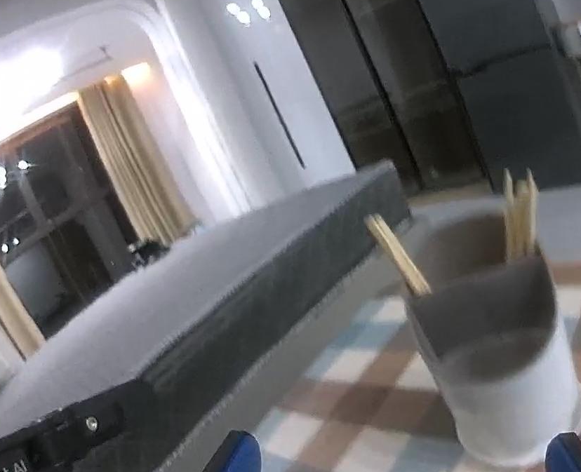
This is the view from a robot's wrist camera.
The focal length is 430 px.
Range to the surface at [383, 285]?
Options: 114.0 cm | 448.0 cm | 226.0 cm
114.0 cm

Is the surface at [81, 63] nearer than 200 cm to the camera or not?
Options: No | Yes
No

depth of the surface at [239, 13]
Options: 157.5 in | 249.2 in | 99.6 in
99.6 in

